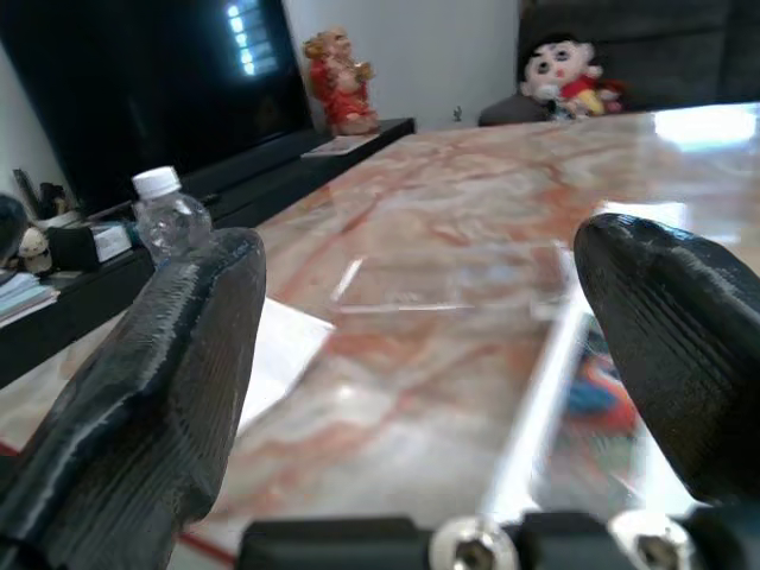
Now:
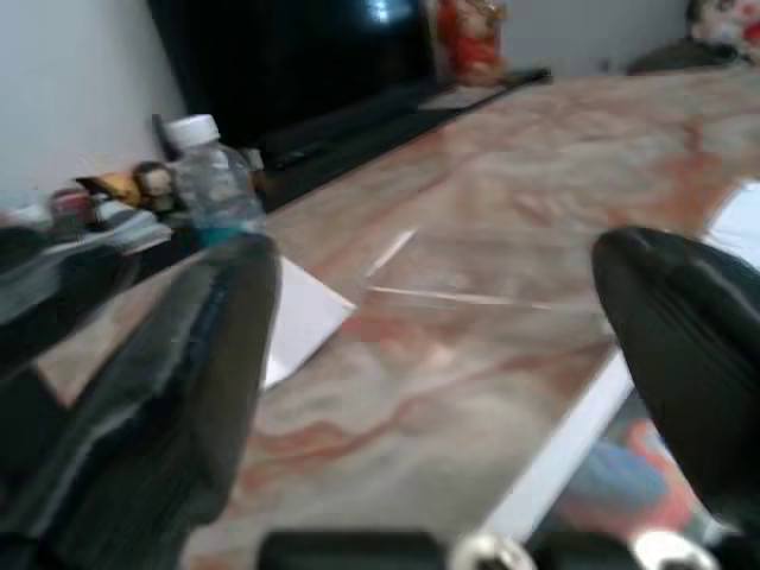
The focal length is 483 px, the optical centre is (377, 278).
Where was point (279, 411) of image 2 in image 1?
[290, 421]
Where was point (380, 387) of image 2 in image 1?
[375, 387]
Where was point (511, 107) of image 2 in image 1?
[401, 153]
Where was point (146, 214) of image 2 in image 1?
[25, 276]
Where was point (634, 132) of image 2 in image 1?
[510, 170]
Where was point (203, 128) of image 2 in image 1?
[167, 180]
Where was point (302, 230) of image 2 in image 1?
hidden
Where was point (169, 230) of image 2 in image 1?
[55, 292]
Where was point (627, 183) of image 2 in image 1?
[518, 210]
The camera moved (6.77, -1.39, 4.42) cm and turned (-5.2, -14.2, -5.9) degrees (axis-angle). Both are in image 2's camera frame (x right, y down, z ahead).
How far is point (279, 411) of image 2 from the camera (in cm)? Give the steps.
Same point in image 1: (290, 421)
Lens distortion: small
Corrected for the turn = (290, 421) rotated by (5.2, 14.2, 5.9) degrees = (400, 369)
Parallax in x = 400 - 279 = 121 px
Pixels from centre = 400 - 377 = 23 px
Depth = (focal length · move right - pixels from centre · move ahead) / parallax = (483 · 6.77 - 23 · 4.42) / 121 = (3269.91 - 101.66) / 121 = 3168.25 / 121 = 26.2 cm
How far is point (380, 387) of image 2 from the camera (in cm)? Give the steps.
Same point in image 1: (375, 387)
Lens distortion: small
Corrected for the turn = (375, 387) rotated by (5.2, 14.2, 5.9) degrees = (487, 349)
Parallax in x = 487 - 380 = 107 px
Pixels from centre = 487 - 377 = 110 px
Depth = (focal length · move right - pixels from centre · move ahead) / parallax = (483 · 6.77 - 110 · 4.42) / 107 = (3269.91 - 486.2) / 107 = 2783.71 / 107 = 26.0 cm
